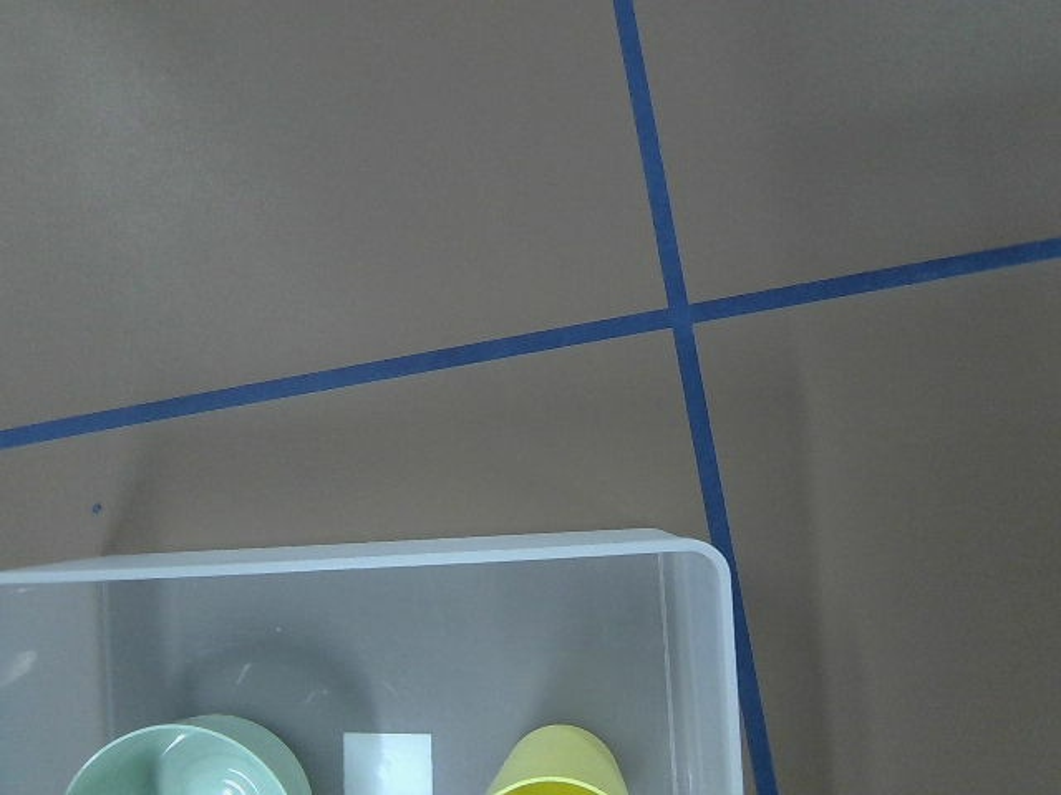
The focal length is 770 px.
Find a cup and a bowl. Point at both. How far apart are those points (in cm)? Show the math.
Cup: pixel (557, 766), depth ~ 31.8 cm
Bowl: pixel (183, 762), depth ~ 39.3 cm
Offset across the image ~ 19.2 cm
Depth offset = 39.3 - 31.8 = 7.5 cm
Straight-line distance = sqrt(offset across the image**2 + depth offset**2) = sqrt(19.2**2 + 7.5**2) = 20.6 cm
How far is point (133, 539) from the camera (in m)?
0.401
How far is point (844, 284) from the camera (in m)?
0.379
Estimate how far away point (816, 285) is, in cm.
38.0
